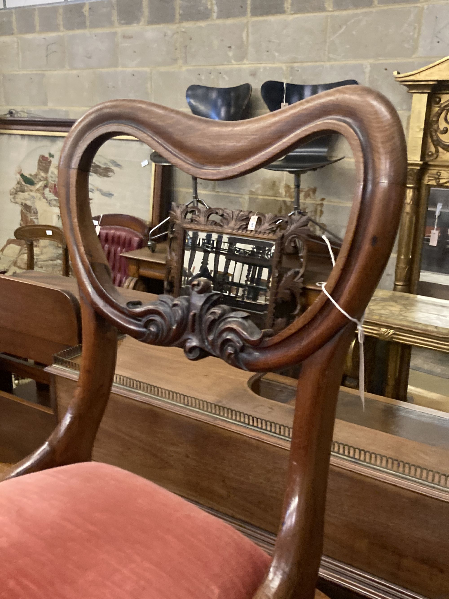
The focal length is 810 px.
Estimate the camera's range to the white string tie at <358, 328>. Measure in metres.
0.871 metres.
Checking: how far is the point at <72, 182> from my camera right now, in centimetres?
97.9 centimetres.
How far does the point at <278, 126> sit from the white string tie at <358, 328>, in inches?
9.2 inches.
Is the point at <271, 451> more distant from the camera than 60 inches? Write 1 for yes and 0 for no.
0
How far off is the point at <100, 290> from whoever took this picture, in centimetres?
98.6 centimetres.
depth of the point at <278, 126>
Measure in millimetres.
865 millimetres.
